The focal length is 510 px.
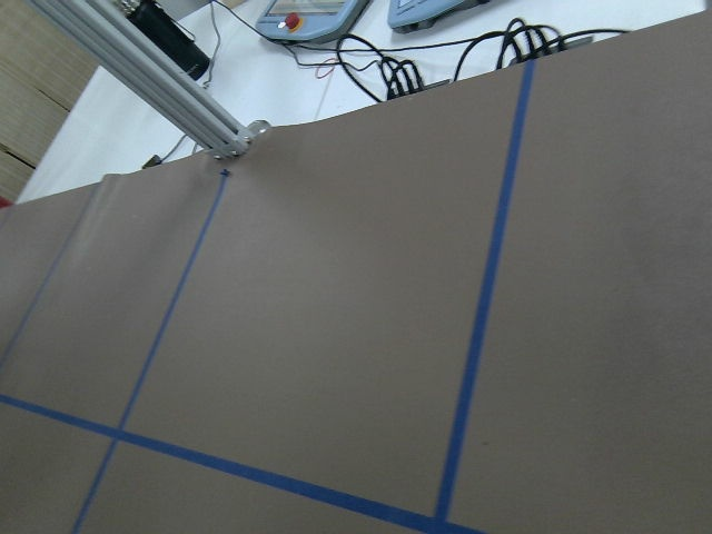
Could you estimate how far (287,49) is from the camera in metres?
0.984

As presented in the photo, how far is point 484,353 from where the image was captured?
362mm

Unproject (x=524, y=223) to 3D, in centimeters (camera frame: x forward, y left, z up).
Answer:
(39.4, -12.9, 3.2)

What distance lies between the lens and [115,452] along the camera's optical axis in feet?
1.689

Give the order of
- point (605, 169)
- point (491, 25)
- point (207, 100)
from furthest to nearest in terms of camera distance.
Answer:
point (491, 25), point (207, 100), point (605, 169)

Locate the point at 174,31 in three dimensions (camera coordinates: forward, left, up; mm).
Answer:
(1097, 390, 500)

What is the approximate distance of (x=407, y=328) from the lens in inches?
15.90

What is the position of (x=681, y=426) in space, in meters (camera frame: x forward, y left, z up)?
(0.283, -0.180, -0.089)

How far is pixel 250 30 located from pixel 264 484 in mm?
995

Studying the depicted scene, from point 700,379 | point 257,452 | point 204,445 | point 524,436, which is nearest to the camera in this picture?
point 700,379

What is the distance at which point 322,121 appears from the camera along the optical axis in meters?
0.590

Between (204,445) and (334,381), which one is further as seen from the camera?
(204,445)

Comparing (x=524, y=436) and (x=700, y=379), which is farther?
(x=524, y=436)

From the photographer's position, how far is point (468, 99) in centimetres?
48.5

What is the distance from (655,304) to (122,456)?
48.6 cm

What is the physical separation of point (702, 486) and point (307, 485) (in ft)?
0.828

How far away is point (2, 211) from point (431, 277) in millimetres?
999

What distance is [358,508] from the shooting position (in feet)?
1.165

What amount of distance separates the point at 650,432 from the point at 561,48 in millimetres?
426

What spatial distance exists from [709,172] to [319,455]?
0.337m

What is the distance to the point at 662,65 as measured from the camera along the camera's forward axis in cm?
39.3

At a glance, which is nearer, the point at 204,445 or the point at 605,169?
the point at 605,169

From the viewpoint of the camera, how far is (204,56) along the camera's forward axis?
114.4 cm
